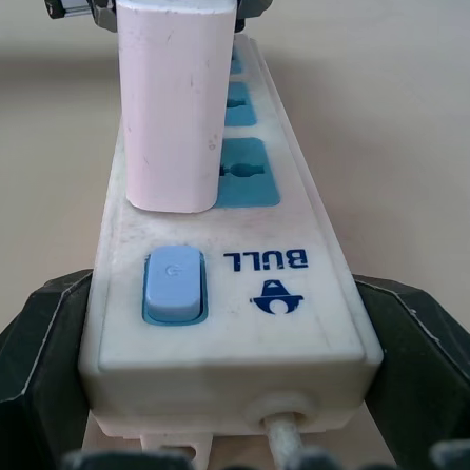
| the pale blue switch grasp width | 0.011 metres. |
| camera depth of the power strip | 0.075 metres. |
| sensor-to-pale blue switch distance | 0.080 metres. |
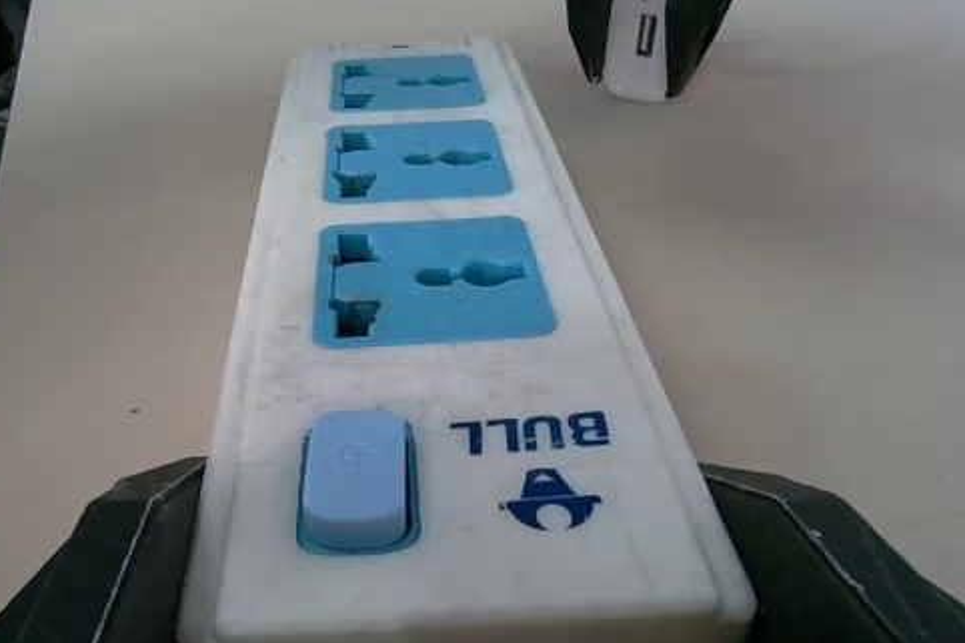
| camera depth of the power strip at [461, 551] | 0.075 metres. |
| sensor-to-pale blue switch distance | 0.076 metres. |
